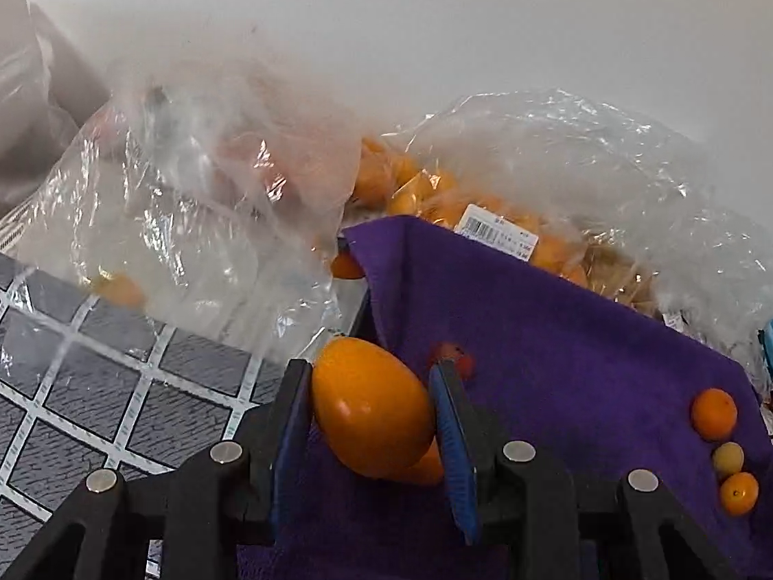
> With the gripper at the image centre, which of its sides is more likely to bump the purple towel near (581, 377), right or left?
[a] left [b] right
[b]
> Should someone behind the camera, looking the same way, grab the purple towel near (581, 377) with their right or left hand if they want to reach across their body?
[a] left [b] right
[a]
